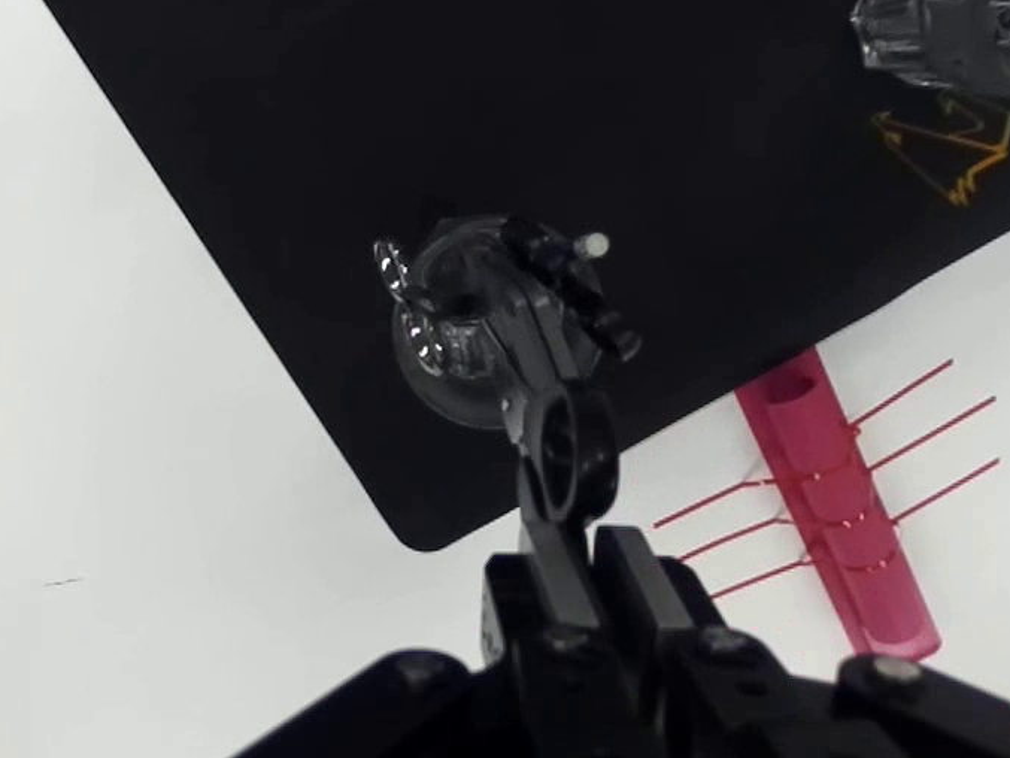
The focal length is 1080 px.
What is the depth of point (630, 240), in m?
0.511
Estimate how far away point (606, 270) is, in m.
0.515
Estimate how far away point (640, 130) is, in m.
0.494
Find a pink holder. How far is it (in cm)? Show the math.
Pixel: (842, 508)
Edges: (798, 533), (880, 497)
Size in the image = sqrt((880 - 798)^2 + (533 - 497)^2) = 90 px
Physical size: about 4.4 cm
Depth = focal length * physical size / size in the image = 1080 * 4.4 / 90 = 52.8 cm
